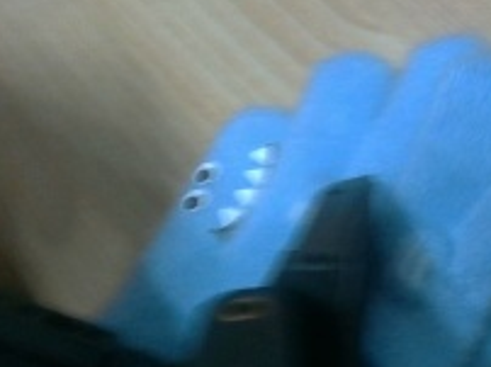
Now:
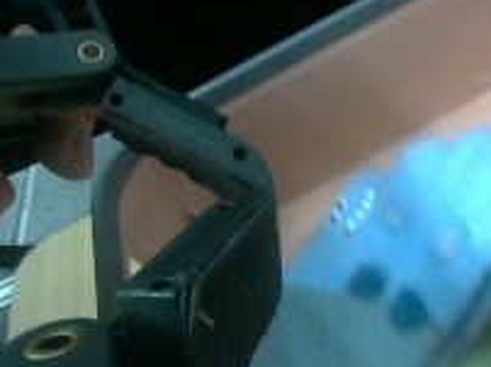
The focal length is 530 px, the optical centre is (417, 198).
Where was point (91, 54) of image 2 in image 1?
moved
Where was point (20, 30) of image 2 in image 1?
moved
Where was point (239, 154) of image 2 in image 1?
moved
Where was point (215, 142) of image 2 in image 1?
moved
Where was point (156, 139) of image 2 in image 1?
moved
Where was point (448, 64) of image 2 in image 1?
out of view
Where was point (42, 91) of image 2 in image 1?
moved
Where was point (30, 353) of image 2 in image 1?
on the gripper
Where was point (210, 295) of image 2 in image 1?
on the gripper
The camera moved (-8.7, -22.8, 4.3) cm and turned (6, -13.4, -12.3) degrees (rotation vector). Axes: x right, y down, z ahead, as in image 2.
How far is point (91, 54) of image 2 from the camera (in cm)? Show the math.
Match in image 1: it moved, so can't triangulate
Depth: about 11.4 cm
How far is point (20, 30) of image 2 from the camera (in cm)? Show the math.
Match in image 1: it moved, so can't triangulate
Depth: about 12.5 cm
